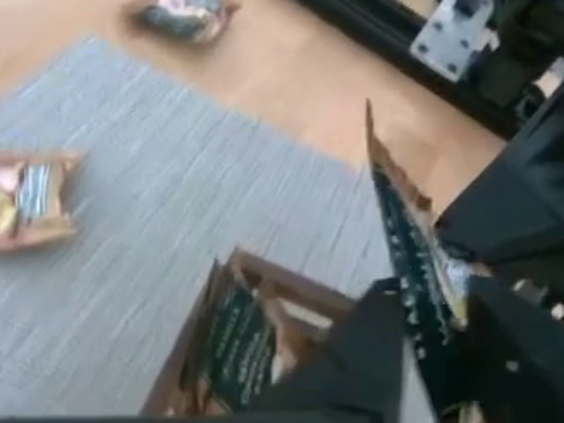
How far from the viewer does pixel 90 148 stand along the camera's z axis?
0.322 m

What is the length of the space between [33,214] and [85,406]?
0.091 meters

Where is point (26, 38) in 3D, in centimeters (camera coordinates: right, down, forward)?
(-15.1, -10.4, 35.9)

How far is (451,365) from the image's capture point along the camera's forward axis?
9.6cm

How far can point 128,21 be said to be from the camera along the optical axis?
0.398 metres

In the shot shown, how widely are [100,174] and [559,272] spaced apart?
23.8cm

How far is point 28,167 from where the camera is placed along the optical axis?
0.975 feet

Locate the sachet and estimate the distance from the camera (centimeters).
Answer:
(401, 246), 11.3 centimeters

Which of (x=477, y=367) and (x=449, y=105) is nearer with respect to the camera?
(x=477, y=367)

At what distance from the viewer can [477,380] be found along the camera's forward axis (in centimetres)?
9.2

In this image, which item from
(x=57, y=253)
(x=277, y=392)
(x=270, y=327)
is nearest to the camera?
(x=277, y=392)

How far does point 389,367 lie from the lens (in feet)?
0.224

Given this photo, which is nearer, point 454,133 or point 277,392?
point 277,392

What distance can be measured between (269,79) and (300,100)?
2.7 centimetres

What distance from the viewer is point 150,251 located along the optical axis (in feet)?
0.980

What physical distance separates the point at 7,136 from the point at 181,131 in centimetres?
9.0

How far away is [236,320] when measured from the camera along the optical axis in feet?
0.688

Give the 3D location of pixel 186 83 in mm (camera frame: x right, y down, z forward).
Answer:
(-61, -85, 379)
